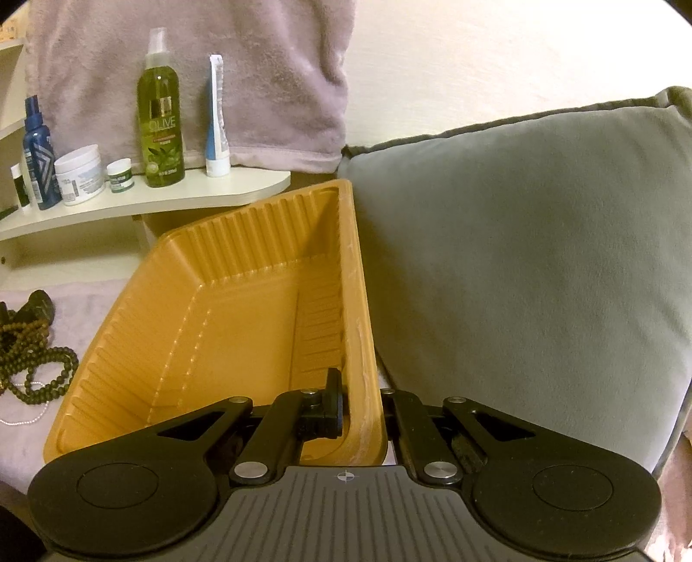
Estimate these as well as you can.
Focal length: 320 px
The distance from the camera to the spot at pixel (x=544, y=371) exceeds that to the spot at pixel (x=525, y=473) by 9.7 cm.
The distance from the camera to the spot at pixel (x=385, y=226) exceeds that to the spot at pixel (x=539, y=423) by 9.6 cm.
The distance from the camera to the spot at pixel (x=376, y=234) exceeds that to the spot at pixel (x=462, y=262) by 6.3 cm.
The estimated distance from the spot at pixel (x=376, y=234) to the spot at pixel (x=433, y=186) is 6.1 cm.
